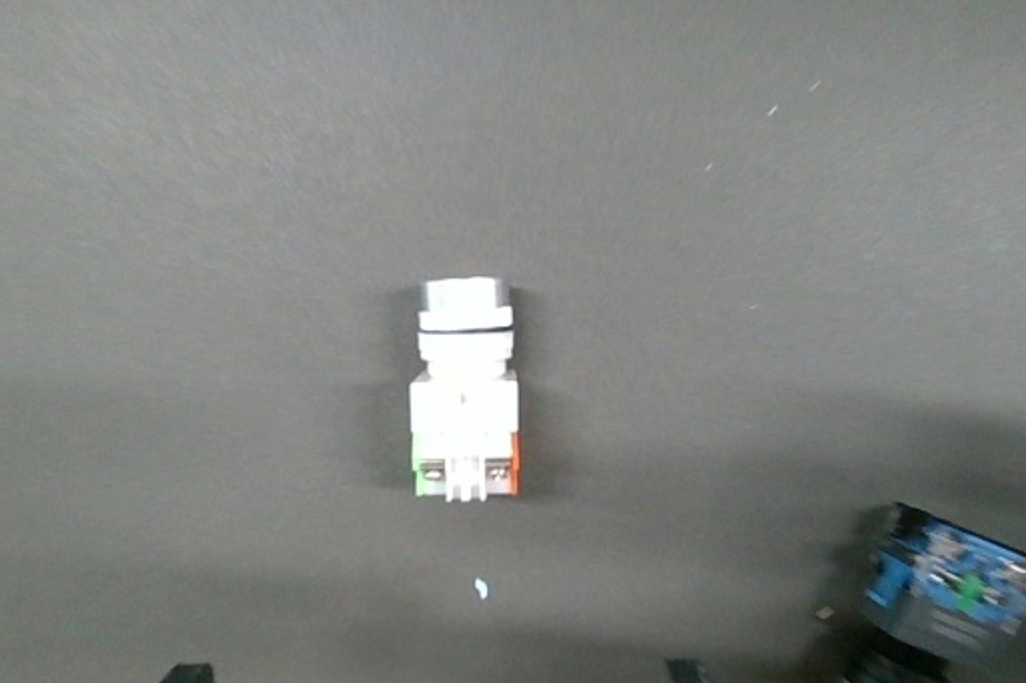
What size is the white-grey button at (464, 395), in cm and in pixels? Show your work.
True size ~ 6.3 cm
Opposite edges: (464, 279), (464, 501)
Apparent size = 501 - 279 = 222 px
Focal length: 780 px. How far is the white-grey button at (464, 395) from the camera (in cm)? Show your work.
Distance = focal length * true size / apparent size = 780 * 6.3 / 222 = 22.1 cm
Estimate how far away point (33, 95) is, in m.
0.24
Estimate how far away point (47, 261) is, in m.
0.24
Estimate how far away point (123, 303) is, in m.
0.25
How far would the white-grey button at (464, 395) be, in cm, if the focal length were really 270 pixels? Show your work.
Distance = focal length * true size / apparent size = 270 * 6.3 / 222 = 7.7 cm
